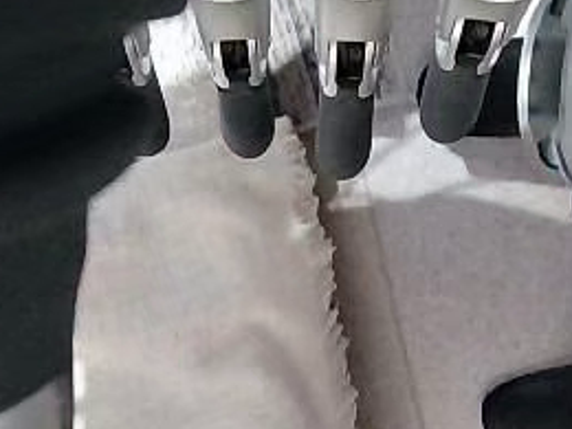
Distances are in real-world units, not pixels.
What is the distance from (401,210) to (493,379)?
168 millimetres

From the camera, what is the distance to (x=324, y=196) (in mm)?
582

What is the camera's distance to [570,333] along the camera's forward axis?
589 millimetres

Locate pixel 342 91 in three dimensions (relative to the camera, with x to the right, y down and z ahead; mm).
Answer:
(16, -34, 206)

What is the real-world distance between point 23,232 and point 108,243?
0.31 meters

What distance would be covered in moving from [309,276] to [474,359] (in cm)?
21.5

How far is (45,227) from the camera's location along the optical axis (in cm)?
8.2

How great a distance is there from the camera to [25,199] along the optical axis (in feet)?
0.23

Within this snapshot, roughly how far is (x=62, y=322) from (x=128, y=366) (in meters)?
0.29

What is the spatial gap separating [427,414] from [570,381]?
4.68 inches

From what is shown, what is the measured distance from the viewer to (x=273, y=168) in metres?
0.43

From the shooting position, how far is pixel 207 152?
1.326 ft

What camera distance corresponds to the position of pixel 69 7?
6.7cm

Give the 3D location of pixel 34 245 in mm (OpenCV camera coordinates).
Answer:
(-32, 4, 88)

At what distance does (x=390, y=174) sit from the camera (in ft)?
1.91

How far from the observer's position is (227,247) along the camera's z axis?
0.40 m

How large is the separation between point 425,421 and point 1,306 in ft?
1.83

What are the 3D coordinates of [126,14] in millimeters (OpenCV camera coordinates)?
(-16, -20, 74)
